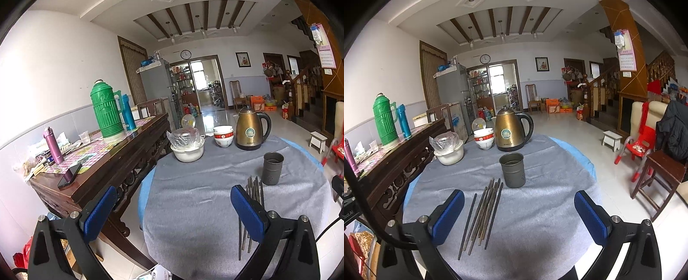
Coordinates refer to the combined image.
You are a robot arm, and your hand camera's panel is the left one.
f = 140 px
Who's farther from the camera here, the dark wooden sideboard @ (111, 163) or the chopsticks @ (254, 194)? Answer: the dark wooden sideboard
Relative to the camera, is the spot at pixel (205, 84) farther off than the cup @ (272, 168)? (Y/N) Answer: Y
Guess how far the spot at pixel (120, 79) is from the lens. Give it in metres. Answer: 2.24 metres
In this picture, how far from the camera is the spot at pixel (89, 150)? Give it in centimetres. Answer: 62 centimetres
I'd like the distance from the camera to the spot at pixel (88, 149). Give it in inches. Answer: 25 inches
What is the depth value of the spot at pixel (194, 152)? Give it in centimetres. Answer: 66 centimetres
